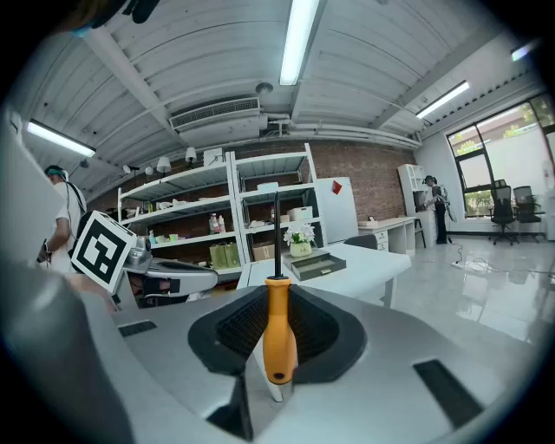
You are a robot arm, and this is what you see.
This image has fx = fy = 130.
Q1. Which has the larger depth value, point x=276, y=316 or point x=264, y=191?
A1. Point x=264, y=191

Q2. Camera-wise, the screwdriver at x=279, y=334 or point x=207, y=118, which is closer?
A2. The screwdriver at x=279, y=334

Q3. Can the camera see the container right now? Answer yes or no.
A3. Yes

